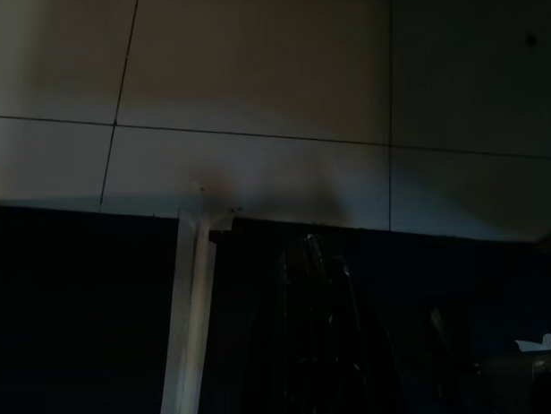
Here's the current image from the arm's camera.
I want to know how far the surface at (148,391) is from the surface at (441,323). Roughly is fine.
about 52 cm
i need the depth for the surface at (334,25)
Roughly is fine.
about 81 cm
Any idea how far the surface at (73,31) is from the surface at (334,25)? Roughly is fine.
about 59 cm
Which is nearest the camera out of the surface at (116,66) and the surface at (170,323)?
the surface at (170,323)
Hey, which is nearer the camera, the surface at (51,171) or the surface at (148,391)?
the surface at (148,391)
is the camera less than 29 cm away from the surface at (441,323)
no
What's the distance to the surface at (73,31) from the camera position? Roughly is fine.
about 81 cm
